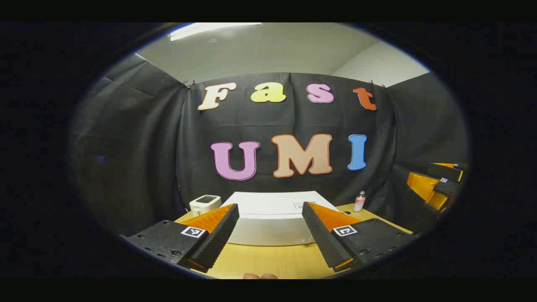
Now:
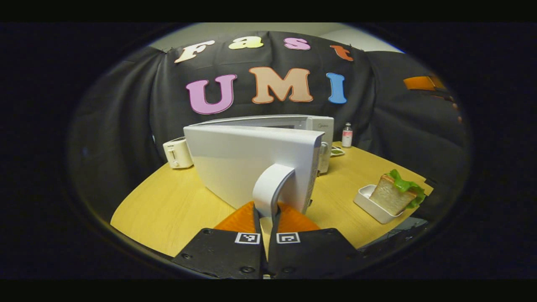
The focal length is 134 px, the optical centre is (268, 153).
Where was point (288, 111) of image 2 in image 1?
[306, 183]
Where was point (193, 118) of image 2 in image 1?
[217, 181]
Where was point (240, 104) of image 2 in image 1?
[262, 175]
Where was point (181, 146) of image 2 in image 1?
[206, 208]
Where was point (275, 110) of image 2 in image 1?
[295, 181]
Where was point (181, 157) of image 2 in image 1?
hidden
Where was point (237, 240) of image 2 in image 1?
on the gripper
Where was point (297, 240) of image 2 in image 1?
on the gripper
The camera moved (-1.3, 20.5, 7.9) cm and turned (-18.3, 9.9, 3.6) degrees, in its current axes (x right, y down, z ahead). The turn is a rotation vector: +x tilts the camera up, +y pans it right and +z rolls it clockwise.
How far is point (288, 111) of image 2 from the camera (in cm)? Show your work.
Match in image 1: (306, 183)
Lens distortion: too large to triangulate
Depth ~ 72.9 cm
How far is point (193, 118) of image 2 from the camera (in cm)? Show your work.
Match in image 1: (217, 181)
Lens distortion: too large to triangulate
Depth ~ 67.8 cm
